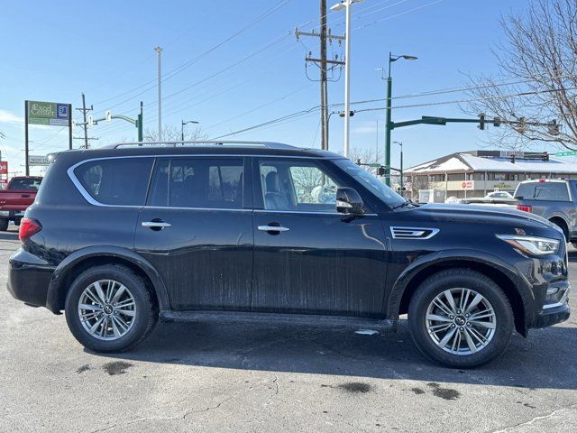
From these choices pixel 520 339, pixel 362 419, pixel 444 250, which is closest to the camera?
pixel 362 419

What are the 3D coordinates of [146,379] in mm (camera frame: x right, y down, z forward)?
(-1173, 1344, 4254)

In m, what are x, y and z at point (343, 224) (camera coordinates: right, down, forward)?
(0.48, 0.07, 4.49)

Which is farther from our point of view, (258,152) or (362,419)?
(258,152)

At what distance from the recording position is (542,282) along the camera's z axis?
430 centimetres

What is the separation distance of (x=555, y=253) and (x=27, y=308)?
6163mm

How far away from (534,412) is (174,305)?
10.0ft

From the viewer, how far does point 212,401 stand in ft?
12.5

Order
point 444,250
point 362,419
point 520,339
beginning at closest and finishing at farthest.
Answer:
point 362,419, point 444,250, point 520,339

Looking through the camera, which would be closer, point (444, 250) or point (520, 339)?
point (444, 250)

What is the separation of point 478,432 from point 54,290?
381cm

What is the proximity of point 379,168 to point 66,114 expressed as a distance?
29150 mm

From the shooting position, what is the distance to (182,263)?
15.3ft

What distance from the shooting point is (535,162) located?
78.3 m

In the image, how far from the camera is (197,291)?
4684 millimetres

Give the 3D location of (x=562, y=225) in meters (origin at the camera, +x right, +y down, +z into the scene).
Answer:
(6.50, 0.22, 12.23)

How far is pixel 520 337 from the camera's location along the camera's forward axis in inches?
211

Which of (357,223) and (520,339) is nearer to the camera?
(357,223)

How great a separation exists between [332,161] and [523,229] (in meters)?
1.75

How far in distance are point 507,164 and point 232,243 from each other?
7658 centimetres

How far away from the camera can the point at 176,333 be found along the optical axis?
557cm

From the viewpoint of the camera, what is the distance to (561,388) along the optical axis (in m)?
4.07

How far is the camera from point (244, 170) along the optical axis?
4.79 m
